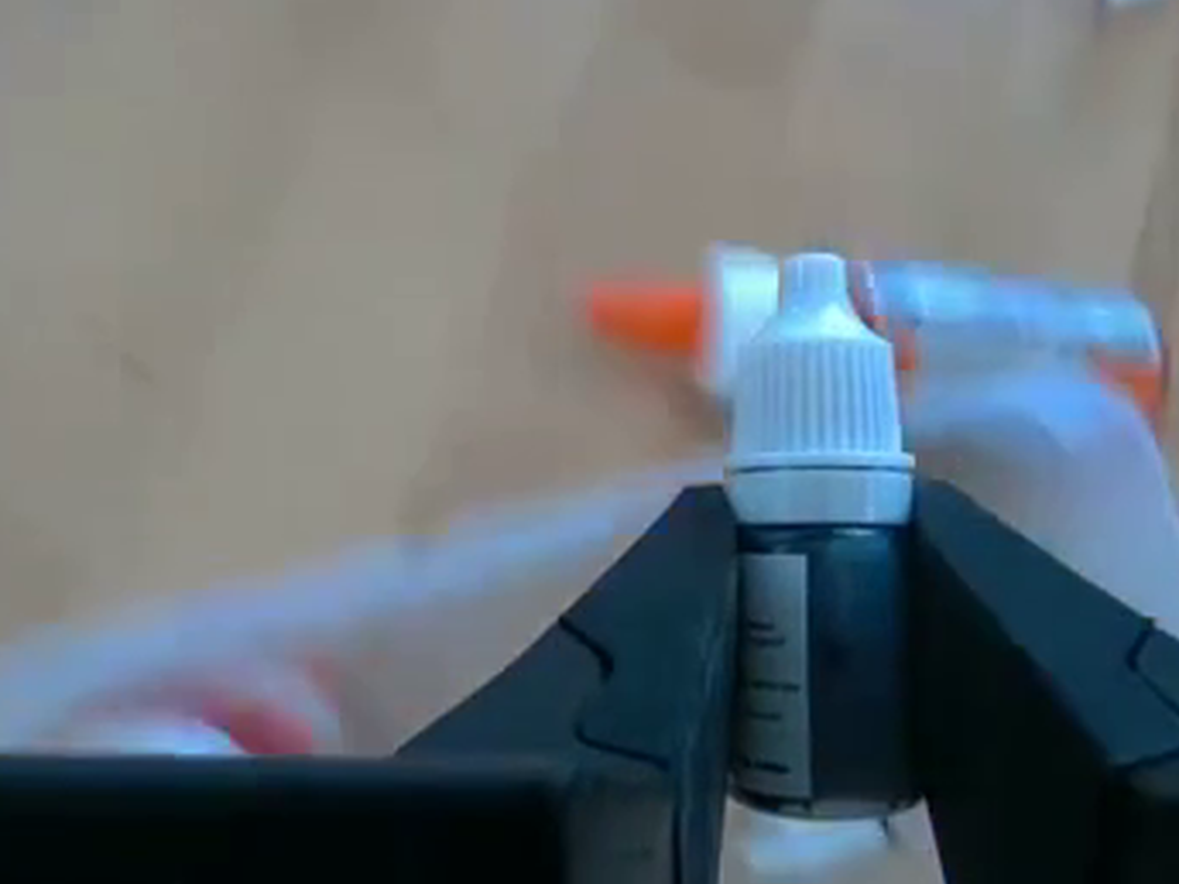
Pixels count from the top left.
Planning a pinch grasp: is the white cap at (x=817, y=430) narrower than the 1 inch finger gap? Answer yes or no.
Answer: yes
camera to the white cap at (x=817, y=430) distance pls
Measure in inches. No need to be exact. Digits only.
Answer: 4
